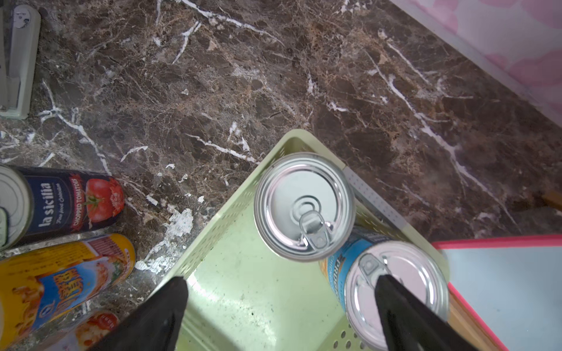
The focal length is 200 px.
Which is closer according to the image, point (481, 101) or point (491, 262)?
point (491, 262)

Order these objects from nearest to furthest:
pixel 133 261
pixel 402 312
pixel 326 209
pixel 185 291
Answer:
pixel 402 312, pixel 185 291, pixel 326 209, pixel 133 261

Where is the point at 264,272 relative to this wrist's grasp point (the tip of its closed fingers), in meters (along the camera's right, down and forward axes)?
(-0.020, 0.073, 0.174)

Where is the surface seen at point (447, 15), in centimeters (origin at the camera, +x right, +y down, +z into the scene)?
(25.3, -22.5, 29.5)

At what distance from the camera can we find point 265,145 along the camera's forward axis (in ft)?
0.927

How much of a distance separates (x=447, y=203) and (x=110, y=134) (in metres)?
0.488

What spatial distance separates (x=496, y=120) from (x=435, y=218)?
0.164m

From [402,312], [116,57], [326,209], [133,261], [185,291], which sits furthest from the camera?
[116,57]

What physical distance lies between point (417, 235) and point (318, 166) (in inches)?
4.87

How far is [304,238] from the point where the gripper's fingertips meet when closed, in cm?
7.3

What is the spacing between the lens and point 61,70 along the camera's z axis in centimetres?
28.6

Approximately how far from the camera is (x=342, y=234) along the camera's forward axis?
164mm

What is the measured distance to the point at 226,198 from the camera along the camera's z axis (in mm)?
277

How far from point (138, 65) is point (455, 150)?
47.5cm

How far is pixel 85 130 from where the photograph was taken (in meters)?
0.281

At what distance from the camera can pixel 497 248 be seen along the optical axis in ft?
0.538

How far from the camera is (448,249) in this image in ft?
0.647

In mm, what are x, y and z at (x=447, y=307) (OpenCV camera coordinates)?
(137, 100, 159)

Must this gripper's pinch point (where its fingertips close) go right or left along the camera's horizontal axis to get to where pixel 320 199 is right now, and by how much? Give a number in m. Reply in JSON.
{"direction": "right", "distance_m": 0.034}

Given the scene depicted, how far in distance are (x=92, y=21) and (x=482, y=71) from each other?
583 millimetres

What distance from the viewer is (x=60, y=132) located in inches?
11.06

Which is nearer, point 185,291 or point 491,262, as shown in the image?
point 185,291

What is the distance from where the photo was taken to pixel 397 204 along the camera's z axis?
277 mm

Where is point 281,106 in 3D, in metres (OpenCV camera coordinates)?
(0.004, -0.094, 0.285)

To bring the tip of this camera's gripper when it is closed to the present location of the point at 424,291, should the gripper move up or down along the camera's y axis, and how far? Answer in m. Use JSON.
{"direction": "down", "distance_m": 0.038}

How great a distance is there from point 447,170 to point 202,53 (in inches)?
15.28

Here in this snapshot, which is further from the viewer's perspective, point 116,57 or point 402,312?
point 116,57
